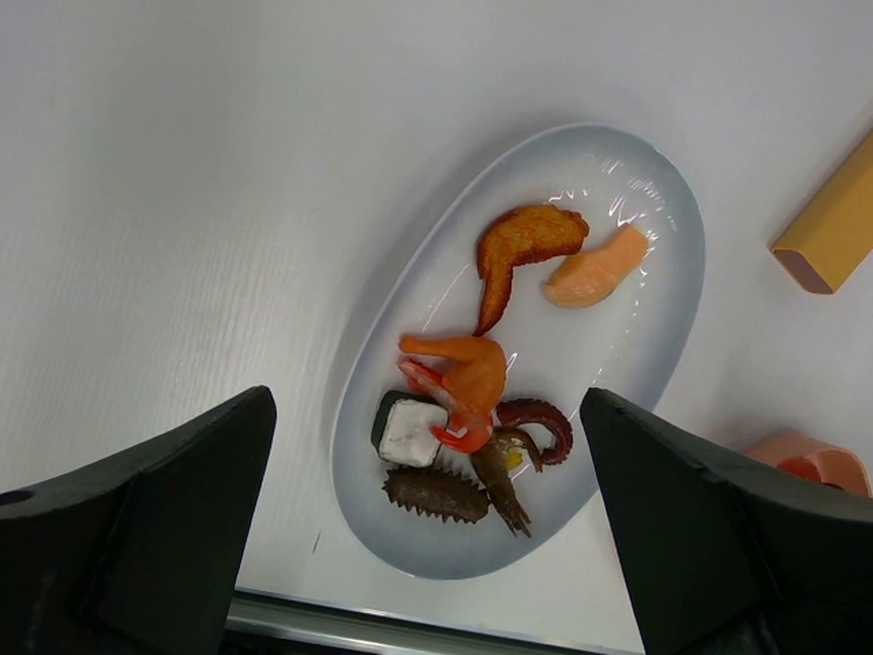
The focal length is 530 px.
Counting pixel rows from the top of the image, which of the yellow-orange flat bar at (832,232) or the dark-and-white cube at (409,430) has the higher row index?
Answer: the dark-and-white cube
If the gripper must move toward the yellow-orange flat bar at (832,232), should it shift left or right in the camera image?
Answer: right
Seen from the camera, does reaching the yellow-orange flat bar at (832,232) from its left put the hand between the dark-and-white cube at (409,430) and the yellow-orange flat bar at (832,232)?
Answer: yes
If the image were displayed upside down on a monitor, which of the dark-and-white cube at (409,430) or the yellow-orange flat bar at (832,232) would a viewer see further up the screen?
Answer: the dark-and-white cube
